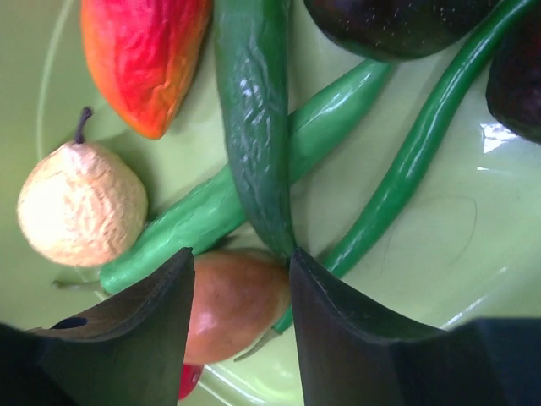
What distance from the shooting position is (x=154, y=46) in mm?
151

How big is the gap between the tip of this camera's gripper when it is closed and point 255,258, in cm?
4.7

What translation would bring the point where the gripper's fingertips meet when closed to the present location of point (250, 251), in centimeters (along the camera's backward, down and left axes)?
(-5.3, 0.6, -0.1)

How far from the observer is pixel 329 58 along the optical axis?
0.545ft

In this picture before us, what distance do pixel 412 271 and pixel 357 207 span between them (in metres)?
0.04

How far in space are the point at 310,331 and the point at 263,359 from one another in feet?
0.61

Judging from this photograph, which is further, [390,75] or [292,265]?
[390,75]

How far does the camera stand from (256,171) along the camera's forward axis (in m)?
0.16

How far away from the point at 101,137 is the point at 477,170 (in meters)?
0.21

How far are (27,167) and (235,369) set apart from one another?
207mm

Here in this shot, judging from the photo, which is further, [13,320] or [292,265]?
[13,320]

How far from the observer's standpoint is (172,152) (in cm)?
22.1

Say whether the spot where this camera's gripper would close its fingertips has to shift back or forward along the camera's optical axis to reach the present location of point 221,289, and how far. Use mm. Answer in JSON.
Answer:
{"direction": "forward", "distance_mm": 30}

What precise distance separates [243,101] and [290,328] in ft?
0.53

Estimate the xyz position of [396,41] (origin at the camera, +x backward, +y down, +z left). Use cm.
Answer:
(-11.0, -4.7, -3.7)

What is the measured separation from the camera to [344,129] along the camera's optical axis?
164 millimetres

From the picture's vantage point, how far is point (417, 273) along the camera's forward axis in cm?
19.4

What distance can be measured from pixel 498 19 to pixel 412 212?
0.09 meters

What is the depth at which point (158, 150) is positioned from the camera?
8.84 inches

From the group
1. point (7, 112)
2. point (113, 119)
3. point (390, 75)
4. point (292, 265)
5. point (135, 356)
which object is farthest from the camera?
point (113, 119)

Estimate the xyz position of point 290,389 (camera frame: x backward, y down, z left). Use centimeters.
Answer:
(-27.0, 13.8, -1.4)

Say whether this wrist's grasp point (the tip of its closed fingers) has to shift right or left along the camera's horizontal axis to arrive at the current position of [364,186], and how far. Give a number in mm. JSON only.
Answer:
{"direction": "right", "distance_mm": 59}

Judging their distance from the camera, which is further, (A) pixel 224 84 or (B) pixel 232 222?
(B) pixel 232 222

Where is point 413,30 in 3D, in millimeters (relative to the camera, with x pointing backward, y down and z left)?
(-107, -49, -40)

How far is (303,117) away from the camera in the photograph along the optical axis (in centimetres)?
16.4

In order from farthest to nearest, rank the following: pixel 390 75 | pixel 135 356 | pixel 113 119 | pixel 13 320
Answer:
pixel 13 320
pixel 113 119
pixel 390 75
pixel 135 356

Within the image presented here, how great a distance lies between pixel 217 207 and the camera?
0.19 metres
